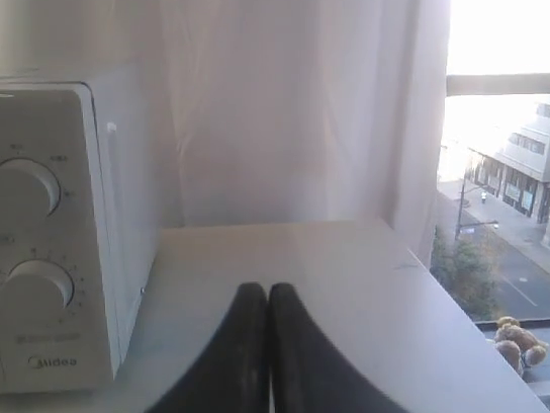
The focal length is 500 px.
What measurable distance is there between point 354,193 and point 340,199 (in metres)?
0.021

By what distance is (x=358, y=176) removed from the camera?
694 mm

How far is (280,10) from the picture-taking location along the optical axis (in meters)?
0.600

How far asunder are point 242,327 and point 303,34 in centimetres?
57.1

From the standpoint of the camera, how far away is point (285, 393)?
3.02 inches

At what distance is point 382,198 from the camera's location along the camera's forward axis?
2.337 feet

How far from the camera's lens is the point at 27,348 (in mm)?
341

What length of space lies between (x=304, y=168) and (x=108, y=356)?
0.398 metres

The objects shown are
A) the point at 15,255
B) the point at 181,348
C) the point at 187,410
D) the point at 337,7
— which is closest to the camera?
the point at 187,410

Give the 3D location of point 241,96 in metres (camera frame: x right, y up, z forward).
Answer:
(-0.043, 0.141, 0.634)

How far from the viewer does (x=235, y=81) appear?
625mm

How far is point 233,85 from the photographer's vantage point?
0.627 meters

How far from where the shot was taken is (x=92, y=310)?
336mm

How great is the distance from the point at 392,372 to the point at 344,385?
37.0cm

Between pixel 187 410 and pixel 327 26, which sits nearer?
pixel 187 410

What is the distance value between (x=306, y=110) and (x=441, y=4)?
0.203m

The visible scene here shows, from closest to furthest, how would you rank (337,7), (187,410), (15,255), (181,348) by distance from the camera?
(187,410), (15,255), (181,348), (337,7)

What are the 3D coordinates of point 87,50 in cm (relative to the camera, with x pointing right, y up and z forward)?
(-22.7, 18.9, 59.5)

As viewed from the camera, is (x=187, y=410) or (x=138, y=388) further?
(x=138, y=388)

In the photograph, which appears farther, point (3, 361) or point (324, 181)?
point (324, 181)

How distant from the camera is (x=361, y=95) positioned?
648 mm

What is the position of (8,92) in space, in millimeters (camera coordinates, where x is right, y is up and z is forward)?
(-145, 62, 267)

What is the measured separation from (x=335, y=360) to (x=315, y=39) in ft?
1.902
